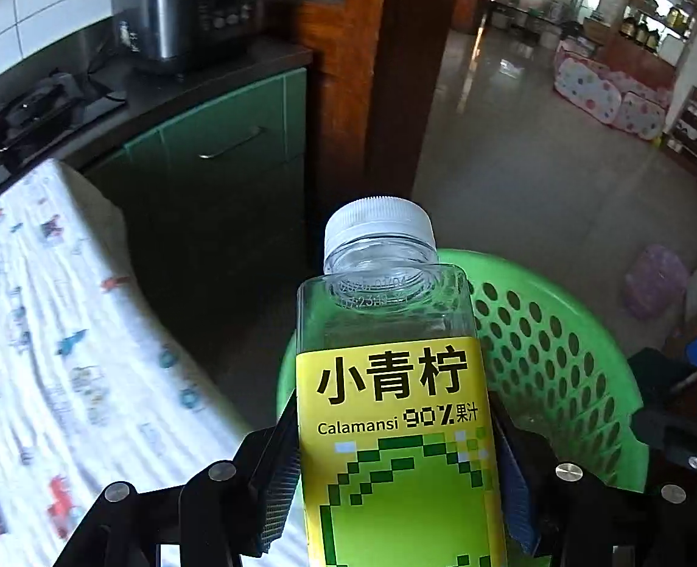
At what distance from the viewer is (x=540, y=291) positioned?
0.297 m

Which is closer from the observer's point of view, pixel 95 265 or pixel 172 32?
pixel 95 265

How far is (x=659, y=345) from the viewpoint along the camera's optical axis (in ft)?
3.749

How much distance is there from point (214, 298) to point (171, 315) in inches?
4.98

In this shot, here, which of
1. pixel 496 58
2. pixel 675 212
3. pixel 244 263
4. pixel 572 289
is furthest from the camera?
pixel 496 58

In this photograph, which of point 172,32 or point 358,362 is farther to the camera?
point 172,32

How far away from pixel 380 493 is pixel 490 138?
2.276 m

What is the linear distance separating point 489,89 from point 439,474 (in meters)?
3.146

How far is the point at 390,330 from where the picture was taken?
0.105 metres

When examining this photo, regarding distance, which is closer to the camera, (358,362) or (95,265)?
(358,362)

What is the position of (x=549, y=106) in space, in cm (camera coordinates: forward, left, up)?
(253.8, -161.0, 150.1)

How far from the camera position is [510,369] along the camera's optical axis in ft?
1.144

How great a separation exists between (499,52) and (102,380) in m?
4.650

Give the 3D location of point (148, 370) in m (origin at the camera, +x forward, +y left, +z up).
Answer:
(0.208, 0.127, -0.052)

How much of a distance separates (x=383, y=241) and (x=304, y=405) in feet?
0.190

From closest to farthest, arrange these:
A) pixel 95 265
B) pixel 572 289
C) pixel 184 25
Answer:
pixel 95 265 < pixel 184 25 < pixel 572 289

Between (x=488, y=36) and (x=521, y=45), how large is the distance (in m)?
0.455

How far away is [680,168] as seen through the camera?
236.2cm

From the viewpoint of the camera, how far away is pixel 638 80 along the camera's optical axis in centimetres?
263.5

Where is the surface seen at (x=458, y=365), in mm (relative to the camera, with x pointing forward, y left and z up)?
(94, -29, -22)

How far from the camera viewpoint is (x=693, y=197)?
2.043m

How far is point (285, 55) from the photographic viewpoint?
2.046 ft

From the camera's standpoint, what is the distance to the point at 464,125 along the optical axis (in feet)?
6.814
